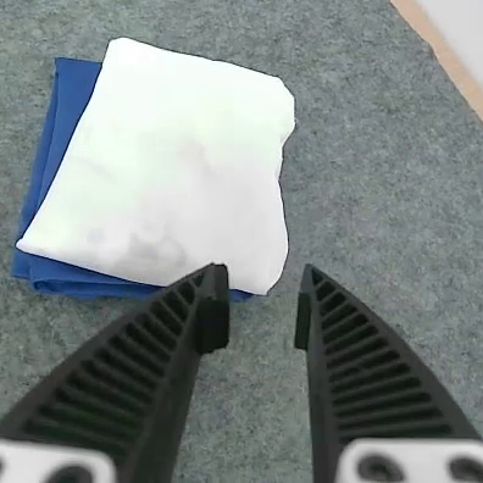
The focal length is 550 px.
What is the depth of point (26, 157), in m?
0.32
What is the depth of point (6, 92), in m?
0.33
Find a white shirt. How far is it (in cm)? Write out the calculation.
Position in the image: (168, 184)
Edges: (143, 281), (203, 59)
Size in the image = √((203 - 143)² + (281 - 59)²) = 230 px
Actual size ≈ 13.5 cm
Distance from the camera = focal length · actual size / size in the image = 550 · 13.5 / 230 = 32.3 cm
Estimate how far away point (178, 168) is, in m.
0.30
